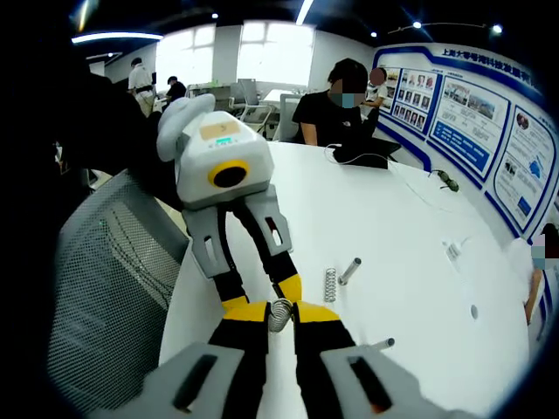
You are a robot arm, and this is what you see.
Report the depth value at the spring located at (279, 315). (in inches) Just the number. 4.6
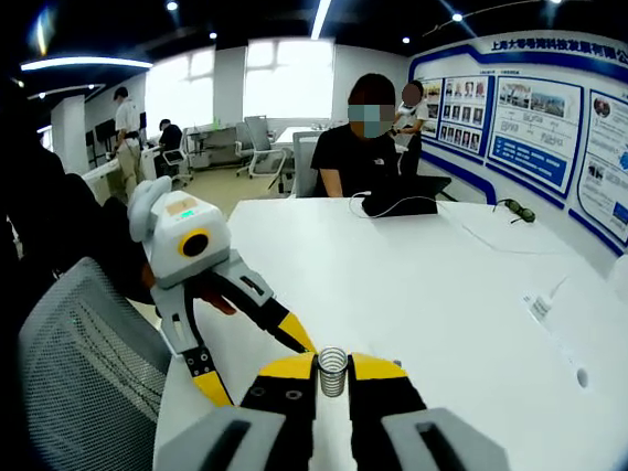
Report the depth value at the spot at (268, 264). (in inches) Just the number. 15.8
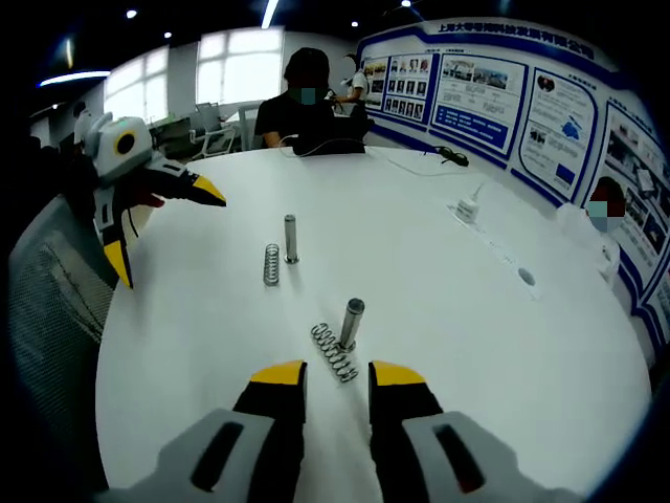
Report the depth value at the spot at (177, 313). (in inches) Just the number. 6.8
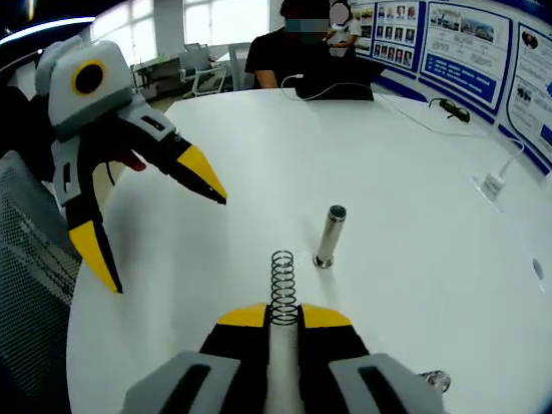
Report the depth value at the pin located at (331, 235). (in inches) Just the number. 5.2
